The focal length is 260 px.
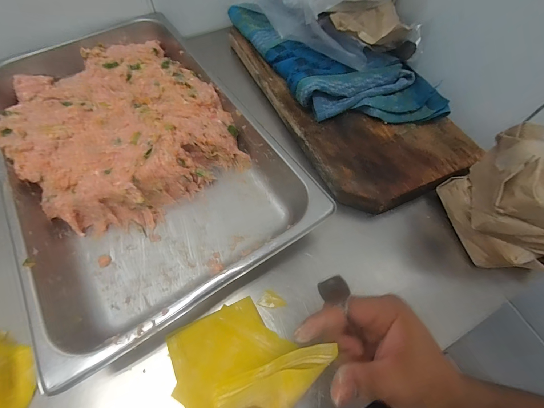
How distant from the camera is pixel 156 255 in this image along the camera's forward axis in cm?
33.5

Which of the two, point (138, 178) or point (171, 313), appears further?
point (138, 178)

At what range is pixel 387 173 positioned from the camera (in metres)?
0.366

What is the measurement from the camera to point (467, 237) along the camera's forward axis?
1.121ft

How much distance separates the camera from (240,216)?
36.7cm

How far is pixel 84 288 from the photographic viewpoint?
0.984ft

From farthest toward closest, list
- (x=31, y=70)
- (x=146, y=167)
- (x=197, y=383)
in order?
(x=31, y=70), (x=146, y=167), (x=197, y=383)

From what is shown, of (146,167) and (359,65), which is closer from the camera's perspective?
(146,167)

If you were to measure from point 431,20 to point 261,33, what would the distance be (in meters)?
0.278

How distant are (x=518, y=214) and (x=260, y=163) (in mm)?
294

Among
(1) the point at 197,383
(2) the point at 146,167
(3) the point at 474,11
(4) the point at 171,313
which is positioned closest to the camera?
(4) the point at 171,313

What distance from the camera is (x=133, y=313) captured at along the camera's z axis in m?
0.301

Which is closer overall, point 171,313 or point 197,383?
point 171,313

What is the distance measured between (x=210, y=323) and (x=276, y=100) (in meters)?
0.346

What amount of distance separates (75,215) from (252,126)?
0.844ft

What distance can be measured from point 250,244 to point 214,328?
10.5cm

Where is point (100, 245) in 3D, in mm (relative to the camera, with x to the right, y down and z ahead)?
(-223, 54, 337)

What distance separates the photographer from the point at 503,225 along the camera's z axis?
0.951 ft

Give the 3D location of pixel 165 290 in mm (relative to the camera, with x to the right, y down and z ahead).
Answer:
(-128, 103, 314)

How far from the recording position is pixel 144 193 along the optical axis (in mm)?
347

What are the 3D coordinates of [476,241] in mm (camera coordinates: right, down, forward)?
(250, 46, 333)

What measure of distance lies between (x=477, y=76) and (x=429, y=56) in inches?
3.52

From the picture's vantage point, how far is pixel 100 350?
9.02 inches
